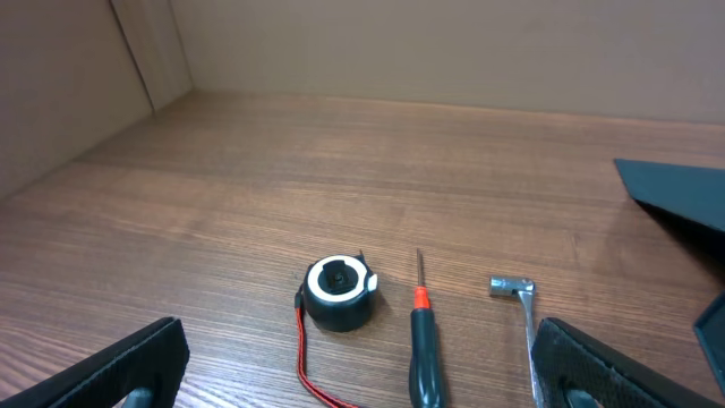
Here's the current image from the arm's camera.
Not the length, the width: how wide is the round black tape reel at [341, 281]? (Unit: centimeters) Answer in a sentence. A gripper closing on the round black tape reel at [341, 281] needs an opening of about 5 cm.
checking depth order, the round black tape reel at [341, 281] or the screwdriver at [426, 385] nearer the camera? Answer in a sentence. From the camera's viewpoint, the closer of the round black tape reel at [341, 281] and the screwdriver at [426, 385] is the screwdriver.
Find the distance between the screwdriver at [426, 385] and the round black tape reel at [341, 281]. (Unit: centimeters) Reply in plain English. Straight-line distance, the screwdriver at [426, 385] to the round black tape reel at [341, 281]: 9 cm.
